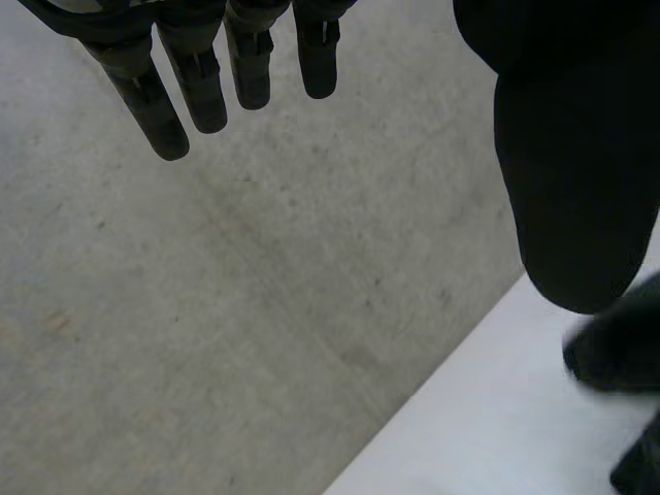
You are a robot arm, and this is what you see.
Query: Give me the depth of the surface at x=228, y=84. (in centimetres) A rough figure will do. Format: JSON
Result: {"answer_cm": 67}
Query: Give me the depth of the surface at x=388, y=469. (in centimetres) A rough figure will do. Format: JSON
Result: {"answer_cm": 49}
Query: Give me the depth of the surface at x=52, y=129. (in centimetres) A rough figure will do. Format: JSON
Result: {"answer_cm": 58}
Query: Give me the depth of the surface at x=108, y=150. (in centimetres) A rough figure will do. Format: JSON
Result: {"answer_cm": 60}
